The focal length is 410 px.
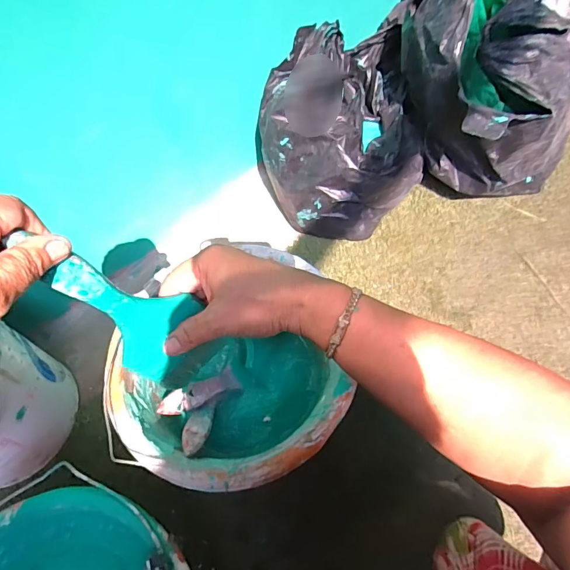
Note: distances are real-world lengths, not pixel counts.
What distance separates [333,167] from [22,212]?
0.427 meters

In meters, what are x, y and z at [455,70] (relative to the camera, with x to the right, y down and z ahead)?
(0.228, -0.287, 0.554)

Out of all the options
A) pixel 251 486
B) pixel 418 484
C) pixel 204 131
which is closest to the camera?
pixel 251 486

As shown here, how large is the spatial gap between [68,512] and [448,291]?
0.561 meters

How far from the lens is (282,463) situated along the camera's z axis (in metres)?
0.373

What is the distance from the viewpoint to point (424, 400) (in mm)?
261

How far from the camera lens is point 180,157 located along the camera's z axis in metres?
0.628

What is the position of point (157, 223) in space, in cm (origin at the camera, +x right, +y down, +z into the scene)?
(-20.7, -10.1, 67.5)

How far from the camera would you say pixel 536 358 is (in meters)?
0.587

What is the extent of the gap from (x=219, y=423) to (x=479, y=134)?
19.07 inches

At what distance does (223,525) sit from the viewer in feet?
1.624

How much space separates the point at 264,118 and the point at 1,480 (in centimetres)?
59.4

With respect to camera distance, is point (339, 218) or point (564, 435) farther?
point (339, 218)

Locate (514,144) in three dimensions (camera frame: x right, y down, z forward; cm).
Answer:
(30.9, -18.9, 55.6)

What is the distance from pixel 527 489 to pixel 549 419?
0.044m

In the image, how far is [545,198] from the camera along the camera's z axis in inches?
28.78

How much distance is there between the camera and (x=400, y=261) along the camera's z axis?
67.0cm

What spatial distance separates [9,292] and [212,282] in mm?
124

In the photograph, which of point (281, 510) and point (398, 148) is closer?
point (281, 510)

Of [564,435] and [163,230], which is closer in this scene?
[564,435]

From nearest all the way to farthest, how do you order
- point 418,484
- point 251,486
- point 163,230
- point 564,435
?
point 564,435 → point 251,486 → point 418,484 → point 163,230

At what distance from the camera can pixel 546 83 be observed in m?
0.529

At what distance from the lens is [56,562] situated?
15.35 inches
